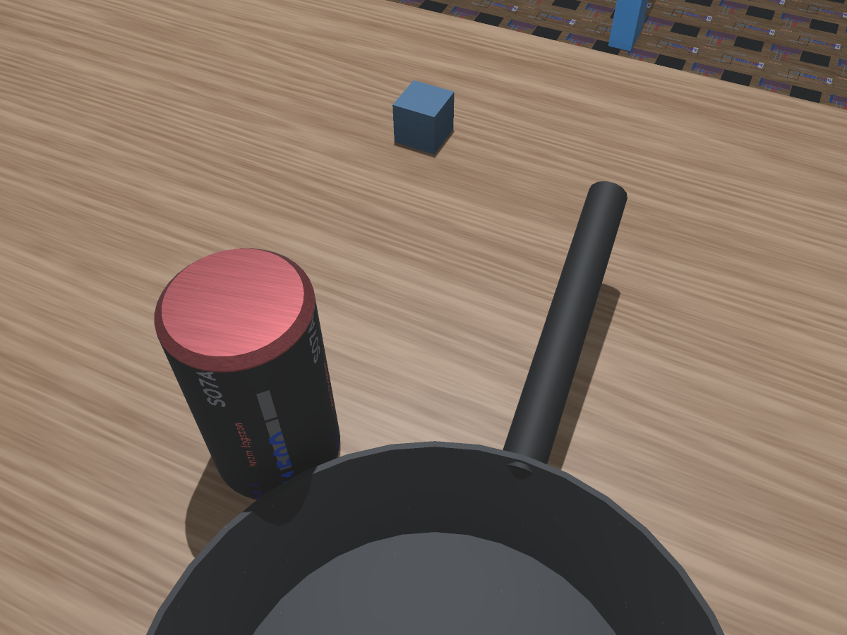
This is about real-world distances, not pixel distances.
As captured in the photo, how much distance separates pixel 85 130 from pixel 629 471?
45.9 cm

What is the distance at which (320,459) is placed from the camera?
38.8 centimetres

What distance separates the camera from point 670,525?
389mm

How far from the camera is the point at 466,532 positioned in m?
0.38

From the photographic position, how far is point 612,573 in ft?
1.15

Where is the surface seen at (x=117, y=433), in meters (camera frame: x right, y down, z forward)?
(-0.165, 0.063, 0.425)

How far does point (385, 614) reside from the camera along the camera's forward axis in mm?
359

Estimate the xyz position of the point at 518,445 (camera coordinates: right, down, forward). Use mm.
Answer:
(44, 60, 367)

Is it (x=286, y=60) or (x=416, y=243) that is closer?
(x=416, y=243)

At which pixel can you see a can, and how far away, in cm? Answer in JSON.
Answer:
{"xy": [251, 365], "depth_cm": 30.7}

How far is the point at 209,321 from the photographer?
0.32 metres

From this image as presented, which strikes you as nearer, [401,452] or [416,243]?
[401,452]

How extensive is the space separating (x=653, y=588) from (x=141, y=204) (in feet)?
1.32

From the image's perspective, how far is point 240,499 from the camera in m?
0.40

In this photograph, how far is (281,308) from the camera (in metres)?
0.32

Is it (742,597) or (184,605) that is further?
(742,597)

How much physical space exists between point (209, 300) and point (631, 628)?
231mm

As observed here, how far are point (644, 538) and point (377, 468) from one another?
0.12 m
